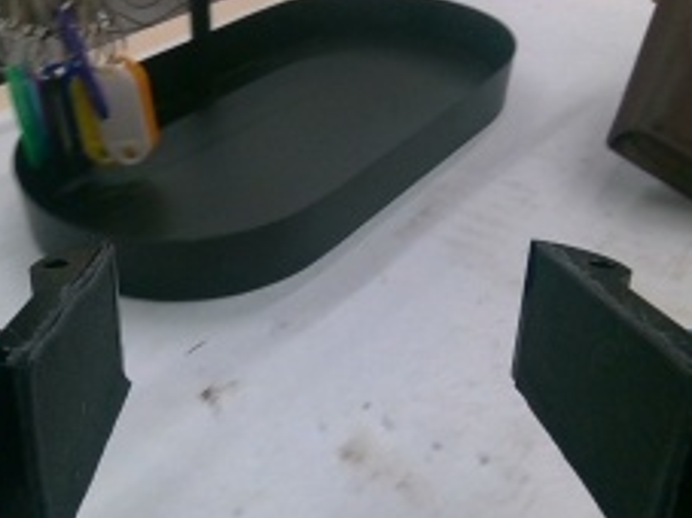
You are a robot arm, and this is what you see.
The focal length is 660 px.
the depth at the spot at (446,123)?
0.321 meters
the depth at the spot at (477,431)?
0.211 meters
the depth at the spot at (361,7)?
0.441 meters
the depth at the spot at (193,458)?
0.196 meters
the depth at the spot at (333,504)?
0.188 meters
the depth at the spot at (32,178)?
0.279 meters
